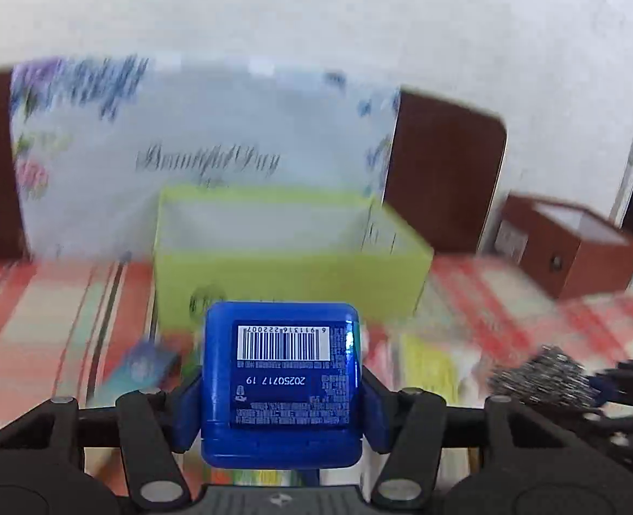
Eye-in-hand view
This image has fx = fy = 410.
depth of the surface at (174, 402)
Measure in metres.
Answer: about 0.104 metres
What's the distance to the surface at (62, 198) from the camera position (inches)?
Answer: about 16.3 inches
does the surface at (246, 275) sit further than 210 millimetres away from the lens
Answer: yes
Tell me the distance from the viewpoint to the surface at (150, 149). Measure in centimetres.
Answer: about 42.9 centimetres
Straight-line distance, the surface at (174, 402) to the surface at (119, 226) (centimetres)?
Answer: about 41.7 centimetres
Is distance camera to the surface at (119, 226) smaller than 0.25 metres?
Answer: no
